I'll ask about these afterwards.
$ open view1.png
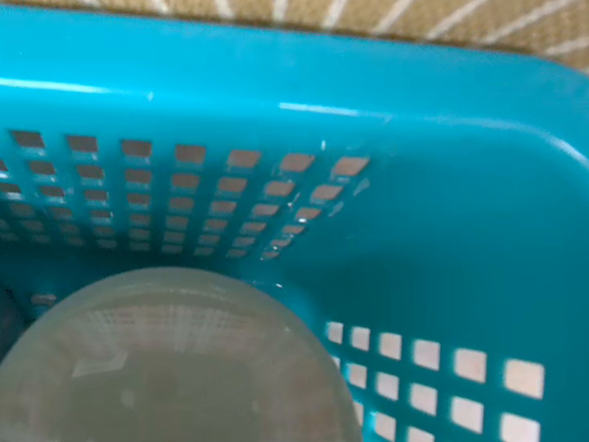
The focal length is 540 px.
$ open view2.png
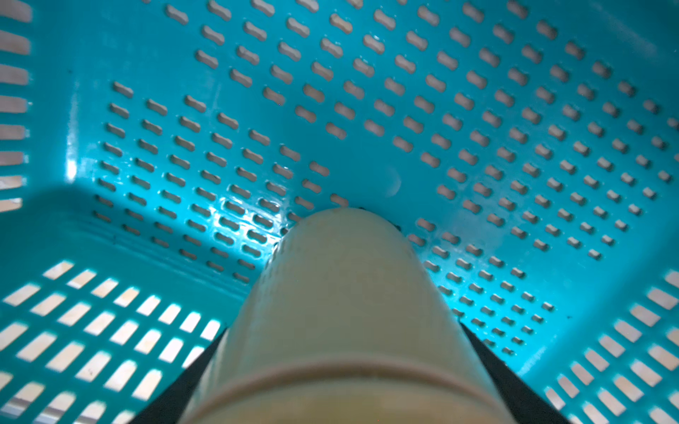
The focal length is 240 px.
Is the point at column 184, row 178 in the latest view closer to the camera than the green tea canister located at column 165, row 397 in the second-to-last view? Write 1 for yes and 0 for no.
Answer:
0
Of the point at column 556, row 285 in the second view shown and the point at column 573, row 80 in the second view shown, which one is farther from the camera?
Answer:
The point at column 556, row 285 in the second view shown
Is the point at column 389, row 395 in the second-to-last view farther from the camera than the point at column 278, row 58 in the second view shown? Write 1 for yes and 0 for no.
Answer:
1
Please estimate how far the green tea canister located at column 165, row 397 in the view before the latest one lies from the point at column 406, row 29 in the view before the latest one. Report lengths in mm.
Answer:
74 millimeters
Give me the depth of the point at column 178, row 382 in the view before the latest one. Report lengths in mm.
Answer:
97 millimeters
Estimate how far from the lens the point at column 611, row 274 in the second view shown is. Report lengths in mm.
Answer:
133 millimeters
